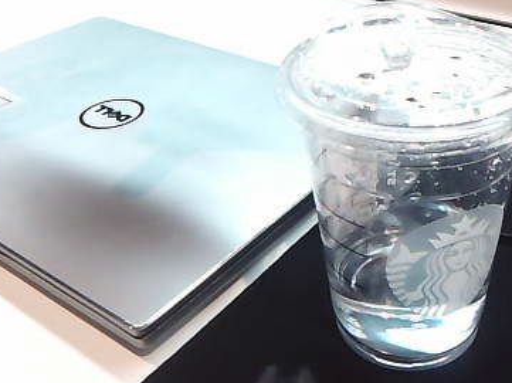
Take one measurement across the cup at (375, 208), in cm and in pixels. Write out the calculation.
True size ≈ 13.6 cm
Edges: (339, 327), (437, 10)
Size in pixels = sqrt((437 - 339)^2 + (327 - 10)^2) = 332 px
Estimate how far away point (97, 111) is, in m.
0.42
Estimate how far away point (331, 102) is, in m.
0.21
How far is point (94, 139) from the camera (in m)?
0.39
